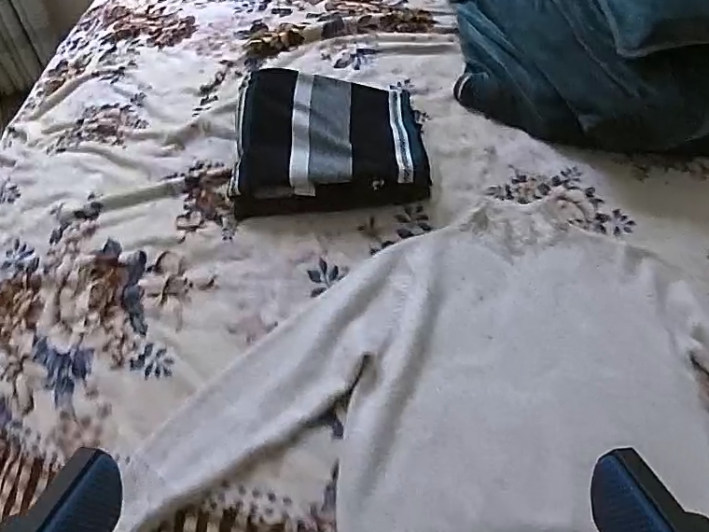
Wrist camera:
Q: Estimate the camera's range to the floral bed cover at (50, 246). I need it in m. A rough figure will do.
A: 0.81
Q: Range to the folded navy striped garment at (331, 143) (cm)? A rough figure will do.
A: 81
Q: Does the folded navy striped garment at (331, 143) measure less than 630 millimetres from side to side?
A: Yes
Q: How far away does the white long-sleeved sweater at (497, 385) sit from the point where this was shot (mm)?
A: 610
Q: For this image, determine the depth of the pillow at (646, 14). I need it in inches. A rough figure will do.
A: 29
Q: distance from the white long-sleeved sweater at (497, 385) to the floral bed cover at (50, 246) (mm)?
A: 709
